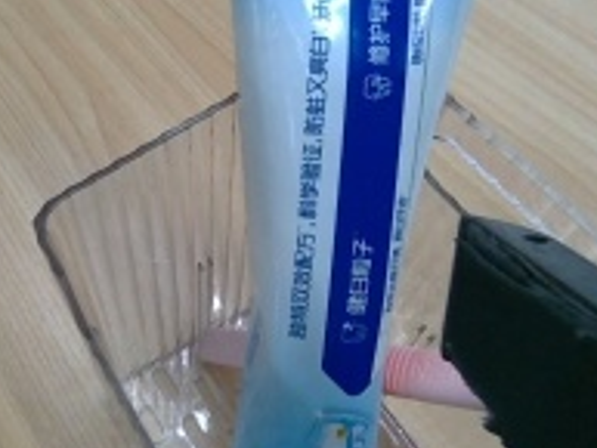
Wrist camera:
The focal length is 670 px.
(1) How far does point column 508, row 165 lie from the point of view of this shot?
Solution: 14.8cm.
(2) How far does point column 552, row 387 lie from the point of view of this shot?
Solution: 8.3cm.
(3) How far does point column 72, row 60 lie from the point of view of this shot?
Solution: 30.1cm.
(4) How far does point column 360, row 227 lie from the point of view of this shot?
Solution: 13.4cm.
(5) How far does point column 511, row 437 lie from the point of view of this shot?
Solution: 9.0cm.
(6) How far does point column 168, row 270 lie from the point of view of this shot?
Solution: 18.6cm.
